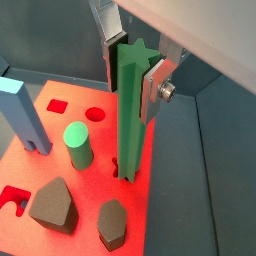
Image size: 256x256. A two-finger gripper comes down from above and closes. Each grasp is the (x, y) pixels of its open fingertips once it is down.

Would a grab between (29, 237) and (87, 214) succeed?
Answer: Yes

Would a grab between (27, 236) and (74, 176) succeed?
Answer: Yes

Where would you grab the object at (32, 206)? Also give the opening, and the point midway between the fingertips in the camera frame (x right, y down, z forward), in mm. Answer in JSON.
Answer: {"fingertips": [[36, 241], [78, 185]], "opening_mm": 63, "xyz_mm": [-81, 77, 190]}

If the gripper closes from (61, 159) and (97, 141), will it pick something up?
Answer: Yes

